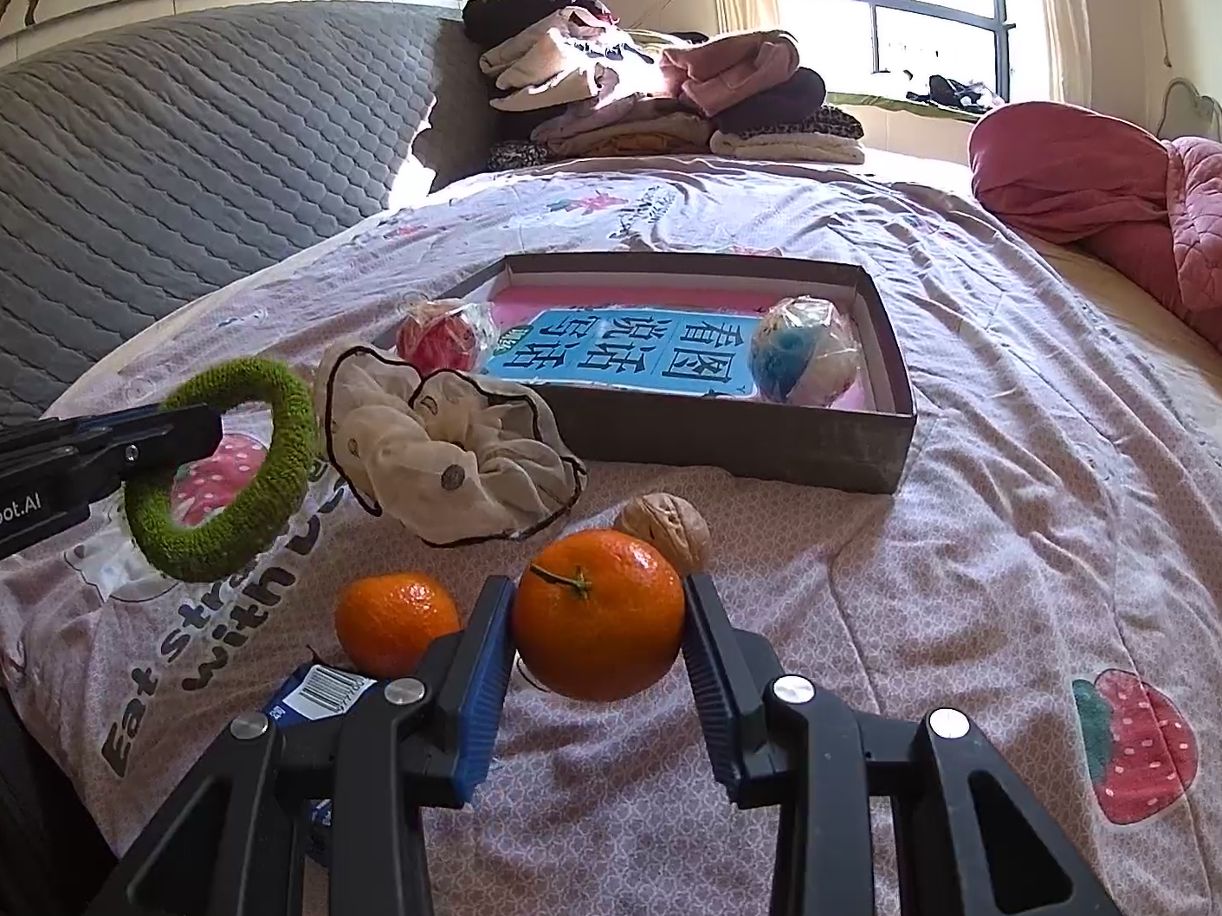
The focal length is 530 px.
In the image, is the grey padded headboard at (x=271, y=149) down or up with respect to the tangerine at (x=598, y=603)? up
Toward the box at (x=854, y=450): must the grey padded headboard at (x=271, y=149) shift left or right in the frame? right
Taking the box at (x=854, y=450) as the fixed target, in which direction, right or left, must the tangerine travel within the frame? right
